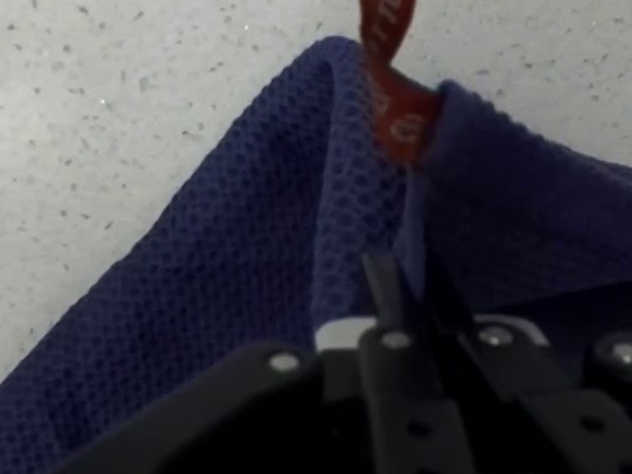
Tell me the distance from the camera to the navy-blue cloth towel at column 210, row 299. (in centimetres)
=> 26.9 cm
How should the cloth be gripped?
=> Pinch a raised fold gently.
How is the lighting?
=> The lighting is dim, leaving the lower part of the photo very dark.
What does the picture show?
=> A dark gripper is over a textured blue-purple cloth with a red-orange tag, lying on a pale speckled surface.
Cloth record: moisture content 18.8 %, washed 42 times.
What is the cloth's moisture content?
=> The cloth's moisture content is 18.8 %.
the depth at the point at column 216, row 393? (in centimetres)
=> 11.1 cm
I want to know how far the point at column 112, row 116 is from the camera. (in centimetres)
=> 26.5 cm
